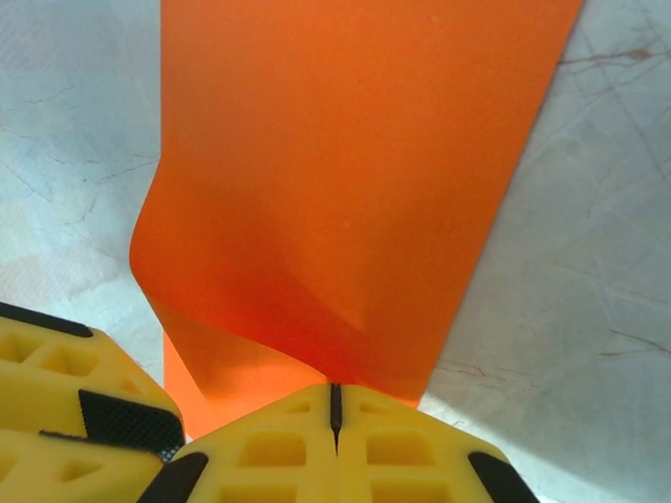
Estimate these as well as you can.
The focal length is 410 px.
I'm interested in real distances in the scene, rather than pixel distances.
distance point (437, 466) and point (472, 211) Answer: 45 mm.
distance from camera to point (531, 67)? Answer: 66 mm.
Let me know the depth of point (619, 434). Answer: 76 mm.
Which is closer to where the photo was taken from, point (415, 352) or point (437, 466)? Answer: Point (437, 466).
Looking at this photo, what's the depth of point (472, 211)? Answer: 78 mm.
